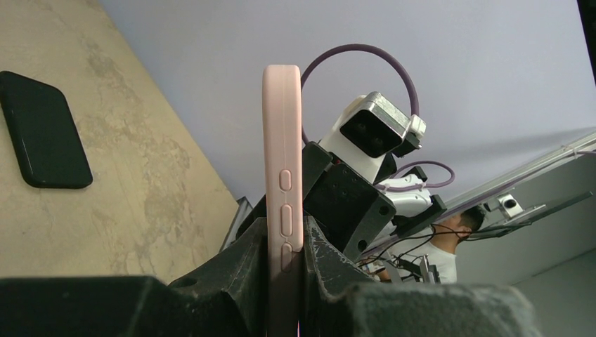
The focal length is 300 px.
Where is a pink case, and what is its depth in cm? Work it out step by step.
Position in the image: (282, 95)
Edge pixels: (266, 201), (301, 200)
Apparent size = √((301 − 266)² + (201 − 200)²) = 35 px
True size ≈ 1.1 cm
Depth = focal length × true size / apparent size = 300 × 1.1 / 35 = 9.4 cm
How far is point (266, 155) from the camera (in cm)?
9.5
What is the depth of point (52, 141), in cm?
36.0
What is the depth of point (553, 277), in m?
2.926
